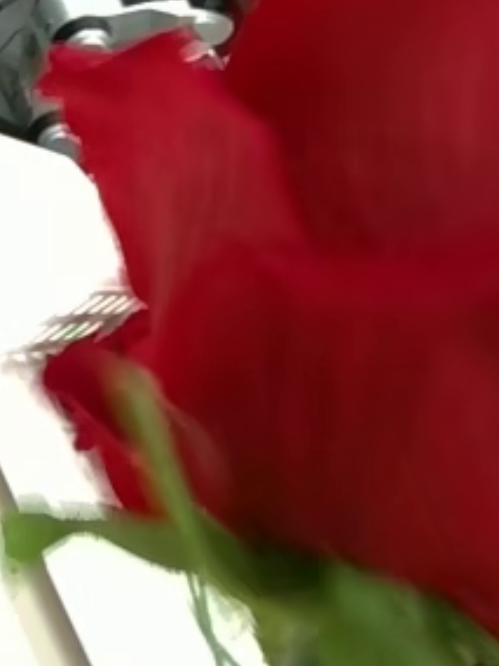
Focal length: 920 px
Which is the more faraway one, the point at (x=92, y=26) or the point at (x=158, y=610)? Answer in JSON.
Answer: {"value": "point at (x=92, y=26)"}
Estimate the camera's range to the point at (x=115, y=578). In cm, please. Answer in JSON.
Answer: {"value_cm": 64.6}
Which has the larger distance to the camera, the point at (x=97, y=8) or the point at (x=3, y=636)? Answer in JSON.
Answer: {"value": "point at (x=97, y=8)"}
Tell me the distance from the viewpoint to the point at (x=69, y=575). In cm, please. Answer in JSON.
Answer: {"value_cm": 59.0}
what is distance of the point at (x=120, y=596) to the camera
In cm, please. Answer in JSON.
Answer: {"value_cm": 64.1}
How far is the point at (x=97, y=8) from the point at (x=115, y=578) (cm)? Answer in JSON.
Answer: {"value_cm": 163.9}
